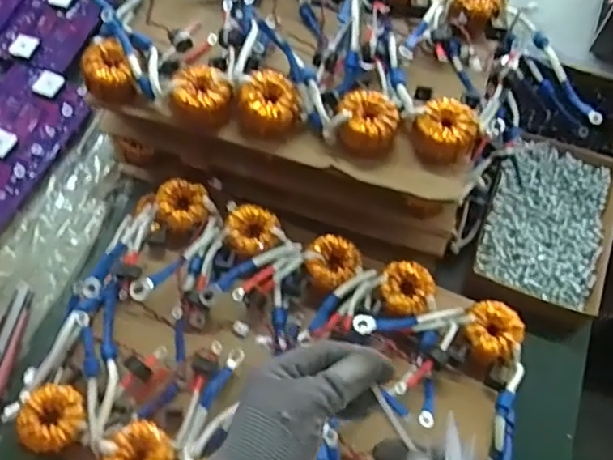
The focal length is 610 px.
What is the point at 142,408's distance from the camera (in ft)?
1.88

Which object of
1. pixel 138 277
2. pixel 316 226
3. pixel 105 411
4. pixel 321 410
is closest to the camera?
pixel 321 410

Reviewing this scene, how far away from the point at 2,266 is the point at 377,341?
0.43m

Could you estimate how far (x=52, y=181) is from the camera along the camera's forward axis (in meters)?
0.75

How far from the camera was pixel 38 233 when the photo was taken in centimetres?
72.1

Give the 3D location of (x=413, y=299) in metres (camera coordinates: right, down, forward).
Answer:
(0.106, 0.068, 0.598)

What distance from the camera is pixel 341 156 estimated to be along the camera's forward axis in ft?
1.97

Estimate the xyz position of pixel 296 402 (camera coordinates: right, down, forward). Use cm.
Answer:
(-0.6, 10.2, 35.9)

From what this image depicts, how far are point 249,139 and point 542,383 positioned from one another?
1.331 feet

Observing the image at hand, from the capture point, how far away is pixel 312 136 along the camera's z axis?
61.2cm

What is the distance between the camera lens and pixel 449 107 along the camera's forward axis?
590 millimetres

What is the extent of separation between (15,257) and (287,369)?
45.4cm

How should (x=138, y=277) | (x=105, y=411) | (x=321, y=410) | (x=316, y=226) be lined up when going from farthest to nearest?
(x=316, y=226), (x=138, y=277), (x=105, y=411), (x=321, y=410)

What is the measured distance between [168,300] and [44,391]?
0.13 meters

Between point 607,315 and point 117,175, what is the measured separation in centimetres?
89.1

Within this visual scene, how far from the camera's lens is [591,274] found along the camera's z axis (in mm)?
654

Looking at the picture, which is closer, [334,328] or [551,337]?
[334,328]

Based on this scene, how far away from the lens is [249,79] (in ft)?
1.93

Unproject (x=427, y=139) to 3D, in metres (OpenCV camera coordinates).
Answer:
(0.116, -0.086, 0.576)

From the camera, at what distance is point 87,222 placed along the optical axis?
0.73 meters

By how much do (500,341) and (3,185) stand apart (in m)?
0.58

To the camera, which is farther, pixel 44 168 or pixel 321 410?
pixel 44 168

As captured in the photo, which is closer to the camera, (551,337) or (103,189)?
(551,337)
